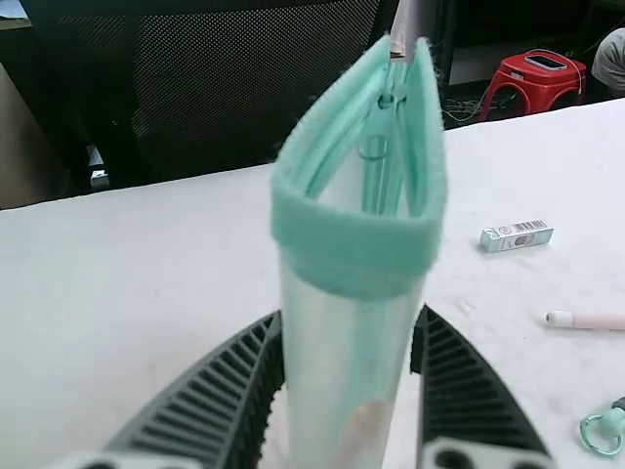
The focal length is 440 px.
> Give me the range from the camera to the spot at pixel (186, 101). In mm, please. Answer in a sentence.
The spot at pixel (186, 101) has a depth from the camera of 595 mm.
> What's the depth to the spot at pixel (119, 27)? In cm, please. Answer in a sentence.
In this image, the depth of the spot at pixel (119, 27) is roughly 50.8 cm.
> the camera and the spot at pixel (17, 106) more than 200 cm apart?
no
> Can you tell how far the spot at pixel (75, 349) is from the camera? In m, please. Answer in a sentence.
The camera sees the spot at pixel (75, 349) at a depth of 0.316 m.
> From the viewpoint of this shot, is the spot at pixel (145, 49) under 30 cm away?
no
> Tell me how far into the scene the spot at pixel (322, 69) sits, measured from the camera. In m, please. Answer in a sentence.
The spot at pixel (322, 69) has a depth from the camera of 0.625 m.
